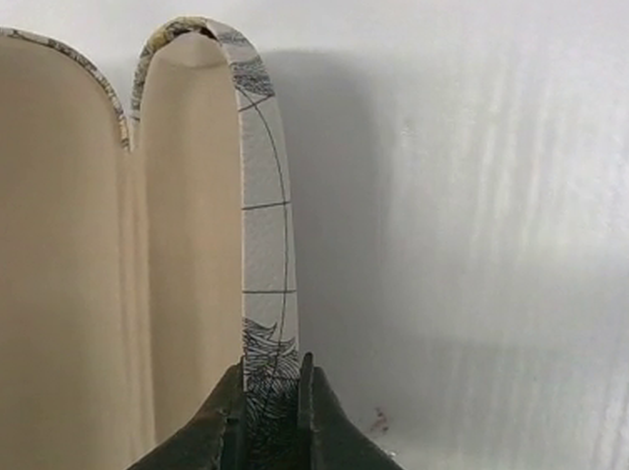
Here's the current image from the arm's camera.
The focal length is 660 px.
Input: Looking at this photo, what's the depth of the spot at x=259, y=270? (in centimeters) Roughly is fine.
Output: ~12 centimeters.
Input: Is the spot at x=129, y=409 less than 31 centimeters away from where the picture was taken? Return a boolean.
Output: True
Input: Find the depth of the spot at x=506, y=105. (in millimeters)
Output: ~154 millimeters.
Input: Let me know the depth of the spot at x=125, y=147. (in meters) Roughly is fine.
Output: ~0.17 meters.
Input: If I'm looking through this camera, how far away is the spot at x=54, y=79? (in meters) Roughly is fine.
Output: ~0.16 meters.
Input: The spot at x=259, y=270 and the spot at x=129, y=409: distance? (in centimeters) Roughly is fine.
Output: ~7 centimeters.
